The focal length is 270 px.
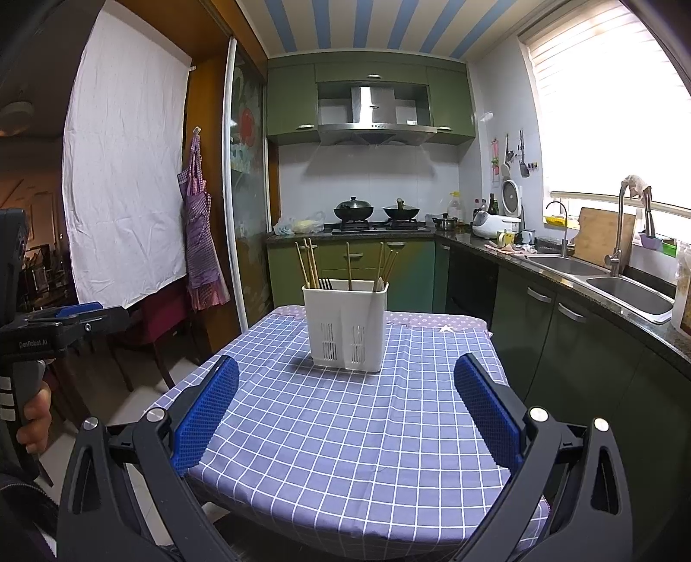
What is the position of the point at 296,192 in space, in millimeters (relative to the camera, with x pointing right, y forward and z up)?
(-430, 2346, 867)

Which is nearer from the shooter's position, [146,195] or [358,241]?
[146,195]

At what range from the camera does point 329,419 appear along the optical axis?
0.36 meters

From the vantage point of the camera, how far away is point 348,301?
440 mm

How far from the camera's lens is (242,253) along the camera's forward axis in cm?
154.3

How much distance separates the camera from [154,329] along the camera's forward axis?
1.20m

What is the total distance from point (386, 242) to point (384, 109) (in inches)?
45.67

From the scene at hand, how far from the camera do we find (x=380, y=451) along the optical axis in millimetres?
299

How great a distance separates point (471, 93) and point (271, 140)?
1.82 m

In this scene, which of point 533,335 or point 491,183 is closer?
point 533,335

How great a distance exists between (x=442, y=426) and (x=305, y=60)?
250.6 centimetres

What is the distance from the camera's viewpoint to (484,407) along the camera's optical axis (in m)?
0.08

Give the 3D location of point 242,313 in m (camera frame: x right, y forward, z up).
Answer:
(-0.585, 1.474, -0.161)

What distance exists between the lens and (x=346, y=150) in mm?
2235

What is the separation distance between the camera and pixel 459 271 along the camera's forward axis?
1520 mm

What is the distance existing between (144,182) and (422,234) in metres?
1.83

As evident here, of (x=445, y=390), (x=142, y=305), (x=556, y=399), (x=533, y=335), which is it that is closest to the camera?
(x=445, y=390)

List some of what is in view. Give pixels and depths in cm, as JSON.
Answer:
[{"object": "counter", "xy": [509, 258], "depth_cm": 101.5}]
